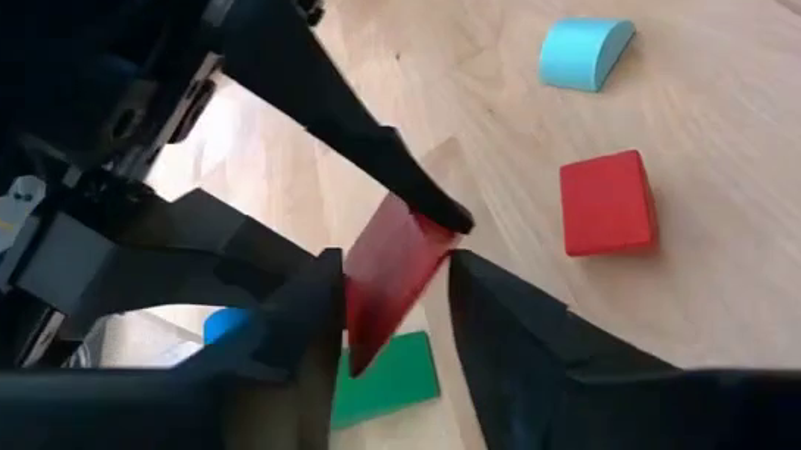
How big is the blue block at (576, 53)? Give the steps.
True span ~ 3.4 cm
Edges: (542, 51), (619, 56)
Span in pixels = sqrt((619 - 542)**2 + (56 - 51)**2) = 77 px
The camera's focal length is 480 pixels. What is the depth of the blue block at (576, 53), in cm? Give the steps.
Depth = focal length * true span / span in pixels = 480 * 3.4 / 77 = 21.2 cm
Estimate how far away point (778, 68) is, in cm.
17.7
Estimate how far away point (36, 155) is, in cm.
10.1
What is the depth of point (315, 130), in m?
0.109
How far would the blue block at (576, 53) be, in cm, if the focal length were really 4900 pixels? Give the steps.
Depth = focal length * true span / span in pixels = 4900 * 3.4 / 77 = 216.4 cm
